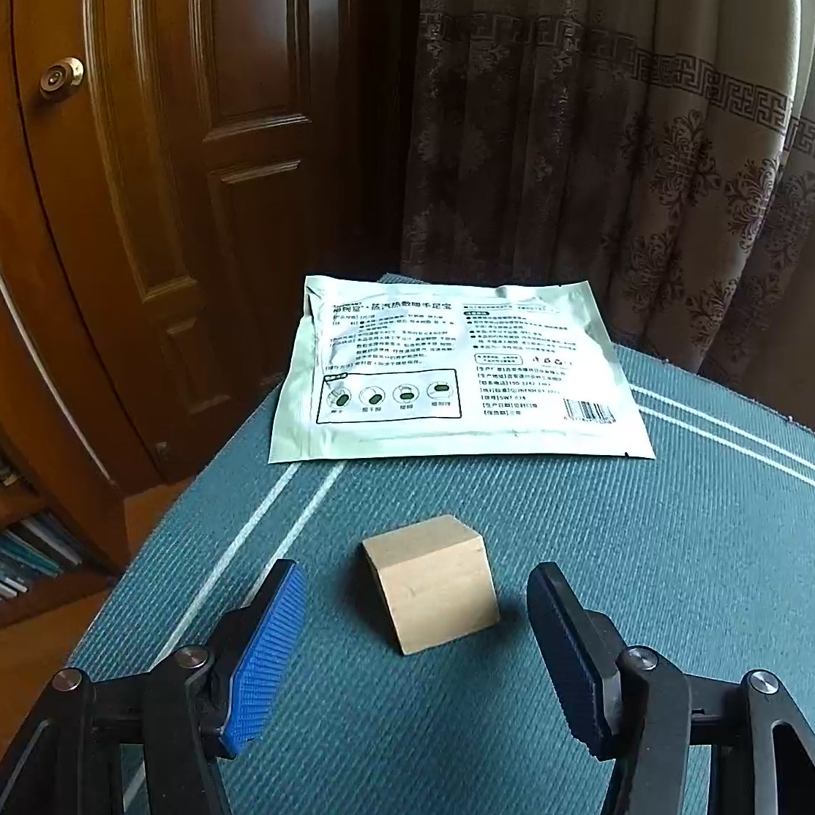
- is the brown block @ (431, 567) thinner than 5.8 cm across
Yes or no?
- yes
- Camera distance of the brown block @ (431, 567) (cm)?
- Seen from the camera, the brown block @ (431, 567) lies at a depth of 11.5 cm.
